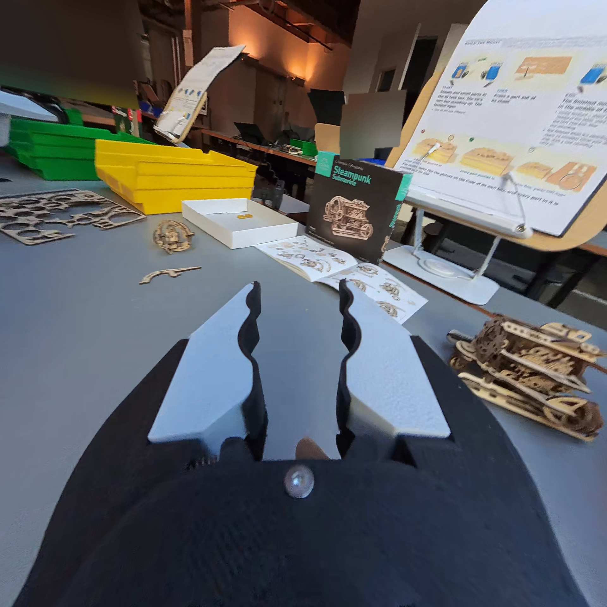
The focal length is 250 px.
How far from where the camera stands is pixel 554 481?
213 millimetres

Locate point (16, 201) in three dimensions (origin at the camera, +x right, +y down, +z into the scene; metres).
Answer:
(-0.502, -0.178, 0.445)

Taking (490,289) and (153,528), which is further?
(490,289)

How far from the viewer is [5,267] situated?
30.7 centimetres

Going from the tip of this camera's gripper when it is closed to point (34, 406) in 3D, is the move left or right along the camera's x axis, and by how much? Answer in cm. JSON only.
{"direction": "left", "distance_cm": 19.6}

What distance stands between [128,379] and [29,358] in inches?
3.35

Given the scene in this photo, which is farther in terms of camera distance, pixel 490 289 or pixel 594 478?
pixel 490 289

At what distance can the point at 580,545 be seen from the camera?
17.8 centimetres

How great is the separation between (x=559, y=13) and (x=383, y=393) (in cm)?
63.6

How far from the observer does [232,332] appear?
95mm

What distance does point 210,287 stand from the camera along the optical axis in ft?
1.16

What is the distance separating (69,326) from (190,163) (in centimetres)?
41.3

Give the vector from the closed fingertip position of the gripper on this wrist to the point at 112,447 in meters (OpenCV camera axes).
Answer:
(-0.043, 0.047, -0.094)

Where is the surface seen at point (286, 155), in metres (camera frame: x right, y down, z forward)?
(-0.144, -1.258, 2.164)

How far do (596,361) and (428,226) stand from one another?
1197 mm

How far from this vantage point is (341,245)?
54.9cm

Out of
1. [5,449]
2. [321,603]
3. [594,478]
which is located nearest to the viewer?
[321,603]

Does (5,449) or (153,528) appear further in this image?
(5,449)

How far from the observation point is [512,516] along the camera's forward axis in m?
0.05

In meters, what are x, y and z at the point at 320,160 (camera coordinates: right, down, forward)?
(0.033, -0.289, 0.514)

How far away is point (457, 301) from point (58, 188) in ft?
2.90

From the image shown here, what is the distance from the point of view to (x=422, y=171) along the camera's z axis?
1.521ft

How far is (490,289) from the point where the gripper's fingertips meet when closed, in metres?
0.53

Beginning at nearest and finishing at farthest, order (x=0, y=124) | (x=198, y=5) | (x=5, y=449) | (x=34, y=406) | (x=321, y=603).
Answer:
(x=321, y=603) < (x=5, y=449) < (x=34, y=406) < (x=0, y=124) < (x=198, y=5)

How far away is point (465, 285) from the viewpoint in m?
0.52

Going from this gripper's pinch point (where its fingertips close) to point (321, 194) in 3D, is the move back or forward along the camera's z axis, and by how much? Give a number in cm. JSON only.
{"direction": "forward", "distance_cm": 38.6}

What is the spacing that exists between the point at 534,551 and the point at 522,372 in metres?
0.28
